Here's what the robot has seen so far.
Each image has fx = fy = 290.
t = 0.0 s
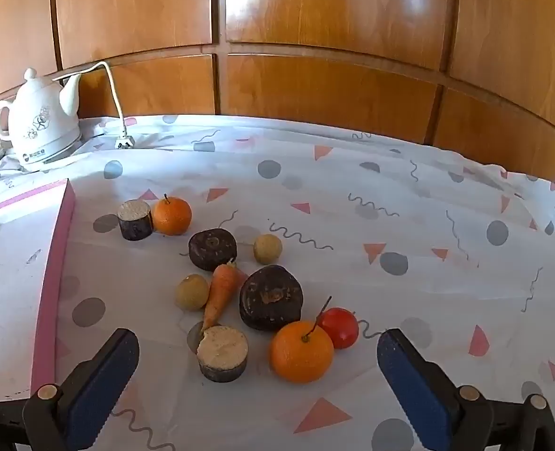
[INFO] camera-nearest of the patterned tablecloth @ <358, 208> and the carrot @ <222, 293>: the carrot
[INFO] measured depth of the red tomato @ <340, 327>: 18.6cm
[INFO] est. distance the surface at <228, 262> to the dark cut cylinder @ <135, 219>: 10.3cm
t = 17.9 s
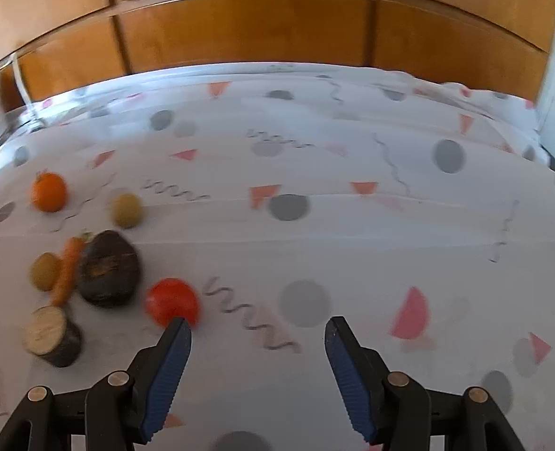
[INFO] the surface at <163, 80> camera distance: 37.0cm
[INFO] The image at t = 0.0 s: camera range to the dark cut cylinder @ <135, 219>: 25.2cm
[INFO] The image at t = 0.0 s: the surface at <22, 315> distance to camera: 17.0cm
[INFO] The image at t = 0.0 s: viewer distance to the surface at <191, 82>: 46.3cm
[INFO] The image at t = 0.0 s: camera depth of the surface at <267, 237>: 25.7cm
